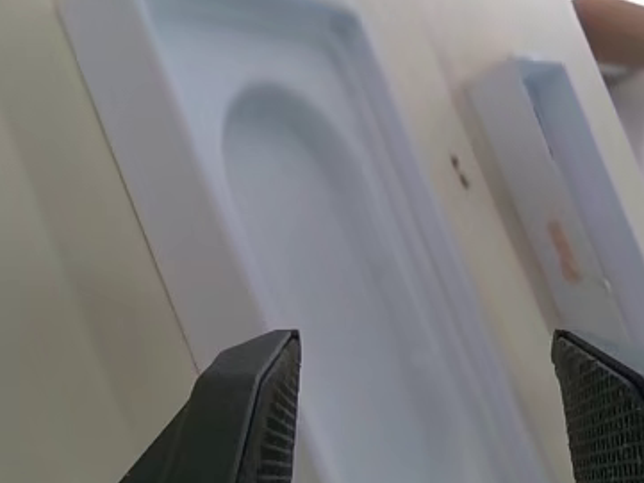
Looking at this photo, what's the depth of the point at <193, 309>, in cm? 15.6 centimeters.
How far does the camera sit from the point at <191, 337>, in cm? 15.7 centimeters.
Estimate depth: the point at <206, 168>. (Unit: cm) 15.5 centimeters.
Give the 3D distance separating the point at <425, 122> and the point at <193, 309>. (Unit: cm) 18.5 centimeters.
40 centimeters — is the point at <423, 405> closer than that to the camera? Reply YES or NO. YES.
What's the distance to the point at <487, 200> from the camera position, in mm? 338 millimeters.
